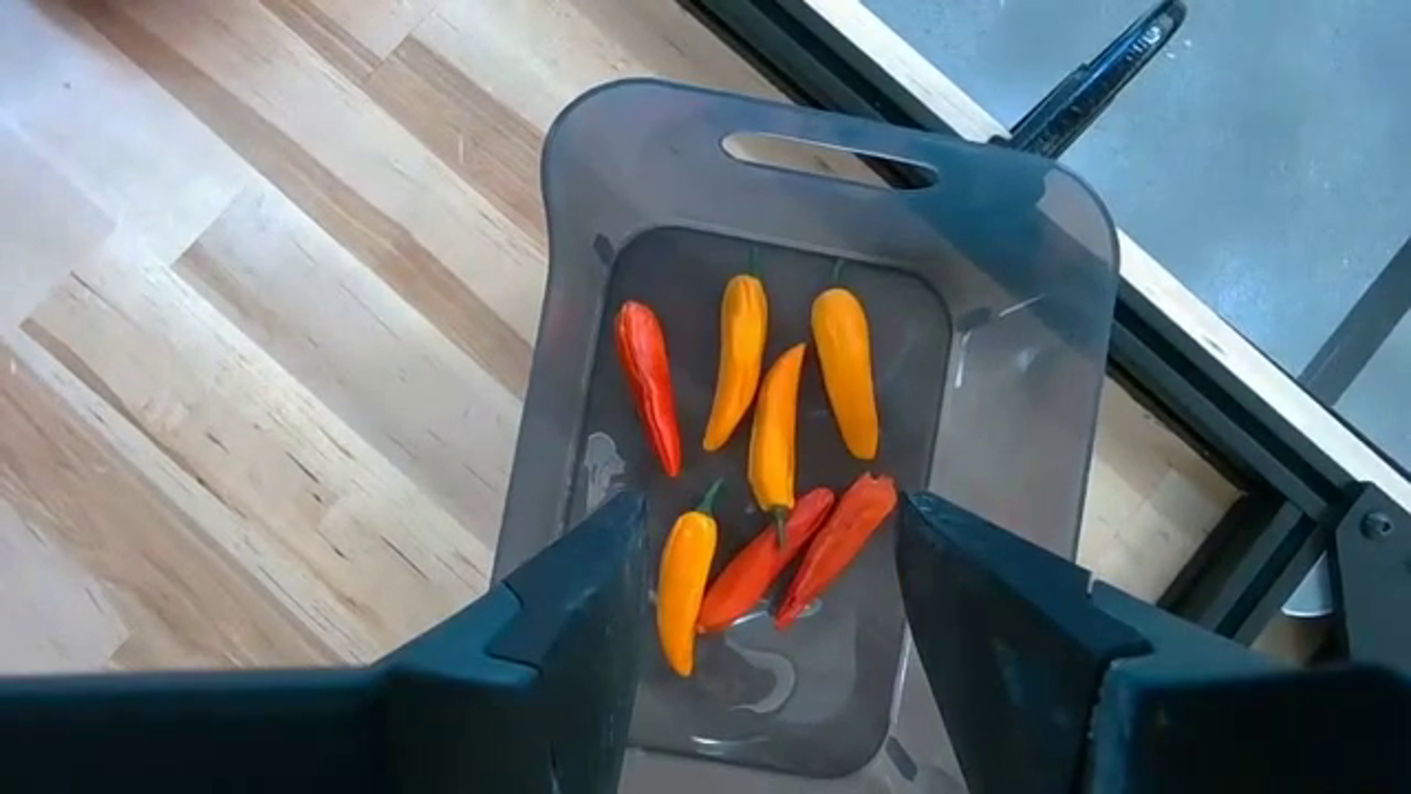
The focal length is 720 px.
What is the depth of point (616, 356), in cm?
24.3
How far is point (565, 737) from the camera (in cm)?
6.3
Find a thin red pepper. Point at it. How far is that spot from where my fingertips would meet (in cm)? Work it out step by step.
Where the fingertips would meet: pixel (788, 521), depth ≈ 10.9 cm
Thin red pepper: pixel (640, 329), depth ≈ 23.3 cm
Forward = object depth - fingertip depth = 23.3 - 10.9 = 12.4 cm
Right of the fingertips ≈ -3.6 cm
Down from the fingertips ≈ -4.1 cm
Straight-line distance = sqrt(forward^2 + right^2 + down^2) = sqrt(12.4^2 + (-3.6)^2 + (-4.1)^2) = 13.5 cm
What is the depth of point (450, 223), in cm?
24.4
